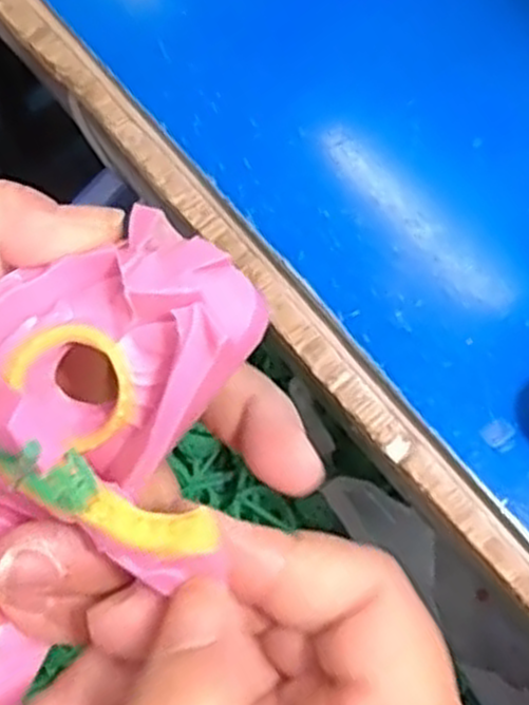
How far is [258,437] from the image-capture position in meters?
0.181

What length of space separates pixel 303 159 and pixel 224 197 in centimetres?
2.7

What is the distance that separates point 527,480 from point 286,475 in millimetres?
70

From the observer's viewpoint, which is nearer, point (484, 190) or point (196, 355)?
point (196, 355)

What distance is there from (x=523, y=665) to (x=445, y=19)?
233 mm

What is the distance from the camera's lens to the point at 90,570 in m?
0.177

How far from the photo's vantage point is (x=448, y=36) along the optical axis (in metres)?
0.254

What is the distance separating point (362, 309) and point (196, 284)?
0.253ft

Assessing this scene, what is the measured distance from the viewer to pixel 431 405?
219 mm

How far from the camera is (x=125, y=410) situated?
6.56 inches

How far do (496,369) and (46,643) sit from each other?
0.410 ft

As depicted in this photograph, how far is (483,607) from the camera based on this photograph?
0.329 meters

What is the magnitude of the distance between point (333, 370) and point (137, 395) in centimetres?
7.4

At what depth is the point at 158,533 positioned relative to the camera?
0.163 m

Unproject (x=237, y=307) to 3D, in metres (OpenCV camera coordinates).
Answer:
(-0.005, -0.009, 0.160)

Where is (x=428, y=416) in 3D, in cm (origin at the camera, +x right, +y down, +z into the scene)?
(4.1, 1.5, 21.8)

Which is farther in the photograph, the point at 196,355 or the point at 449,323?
the point at 449,323

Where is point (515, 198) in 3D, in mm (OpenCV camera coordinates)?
(72, -45, 239)

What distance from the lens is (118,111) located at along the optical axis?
24.7 centimetres

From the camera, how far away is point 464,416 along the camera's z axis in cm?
21.9
